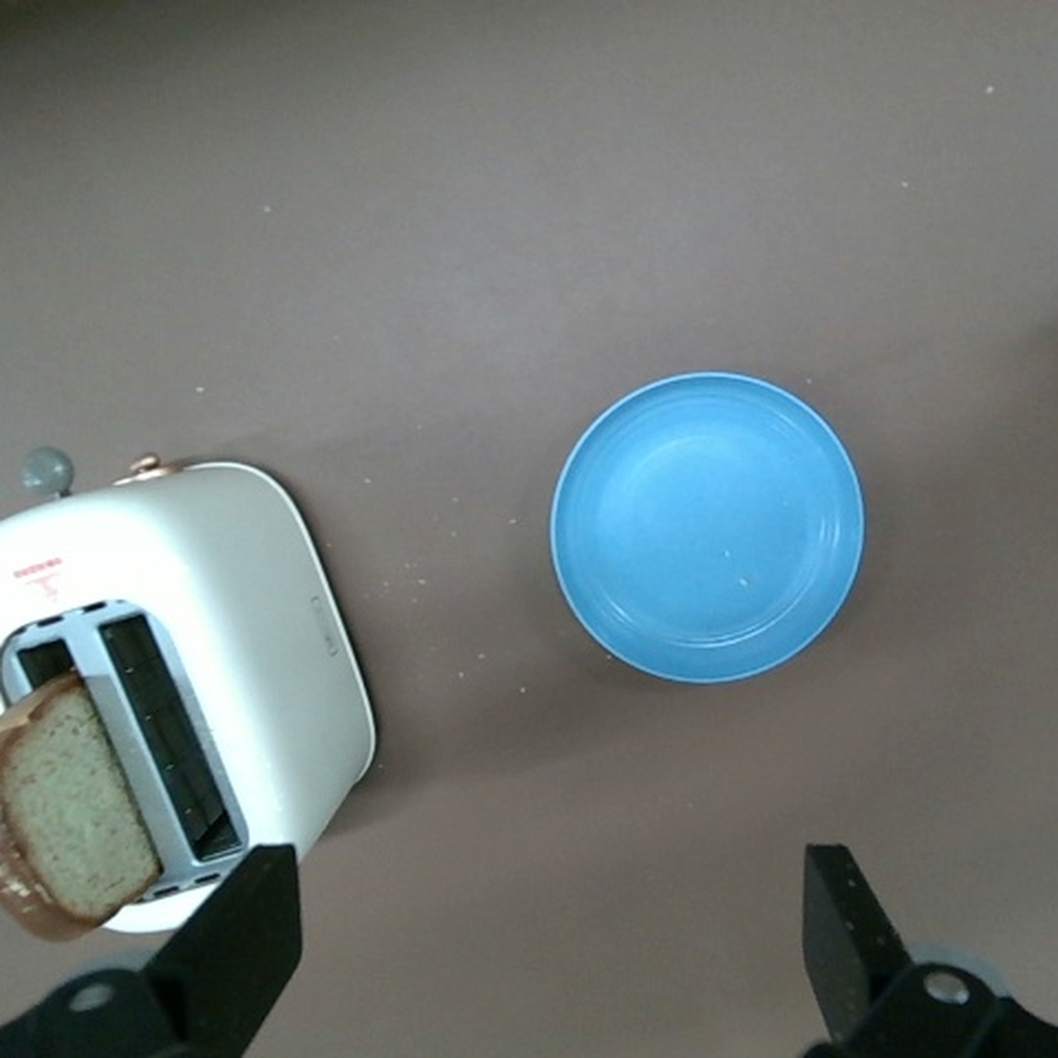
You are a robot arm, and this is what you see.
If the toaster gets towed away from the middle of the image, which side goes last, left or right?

right

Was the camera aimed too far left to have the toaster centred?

no

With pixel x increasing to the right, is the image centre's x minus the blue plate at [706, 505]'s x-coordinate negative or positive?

negative

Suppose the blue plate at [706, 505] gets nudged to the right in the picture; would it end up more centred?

no

